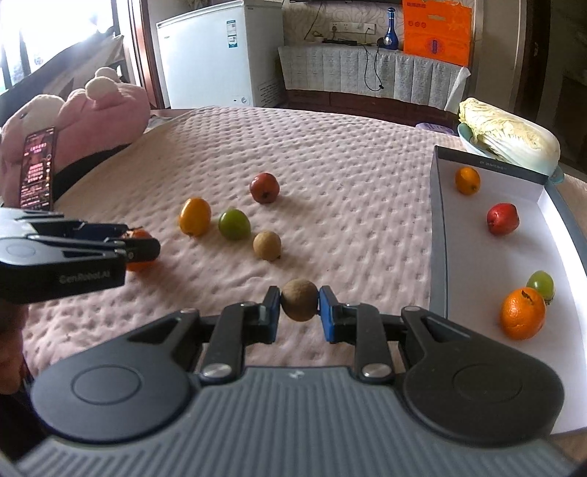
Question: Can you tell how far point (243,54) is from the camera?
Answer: 148.3 cm

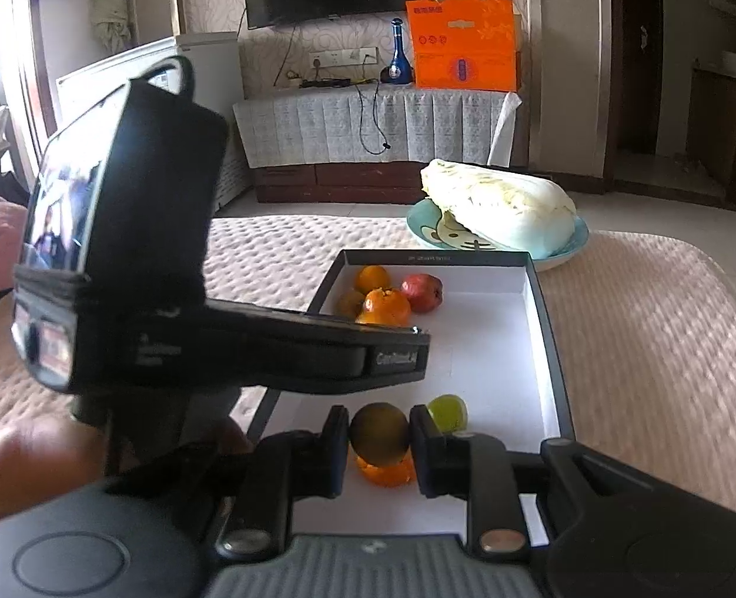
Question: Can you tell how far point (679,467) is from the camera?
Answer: 21.2 cm

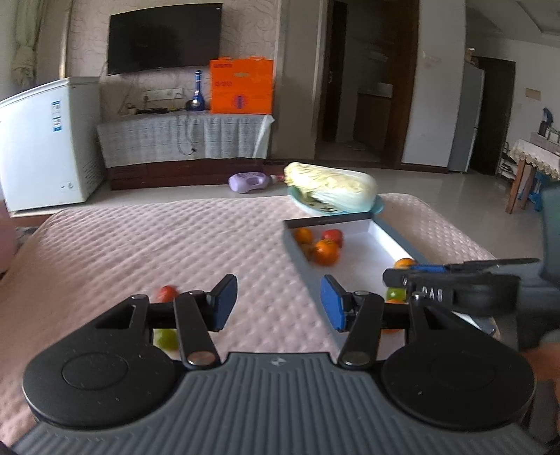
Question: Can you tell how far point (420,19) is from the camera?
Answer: 175.5 cm

